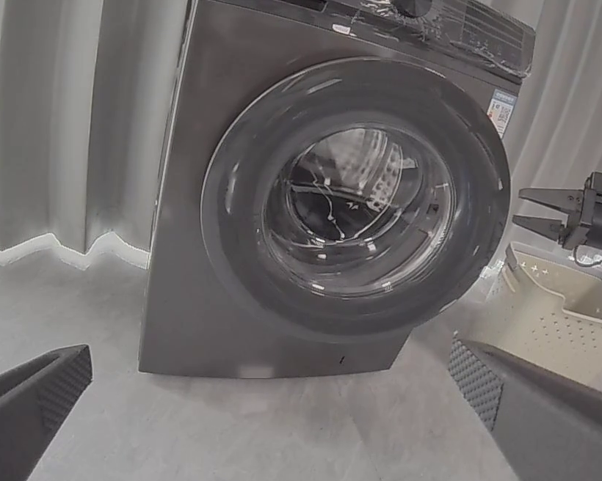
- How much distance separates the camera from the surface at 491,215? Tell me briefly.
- The distance between the lens and the surface at 491,215 is 60.5 centimeters.
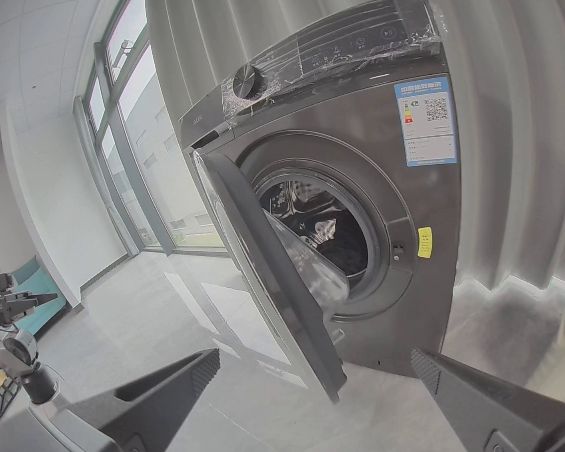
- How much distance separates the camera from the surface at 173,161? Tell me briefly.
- The distance between the lens and the surface at 173,161 is 175.6 centimeters.
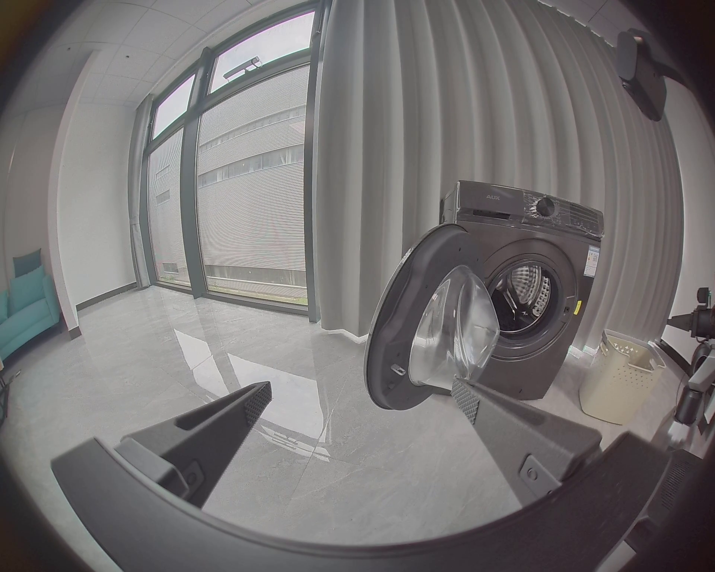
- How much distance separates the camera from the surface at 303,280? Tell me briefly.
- The distance between the lens and the surface at 303,280 is 147.4 centimeters.
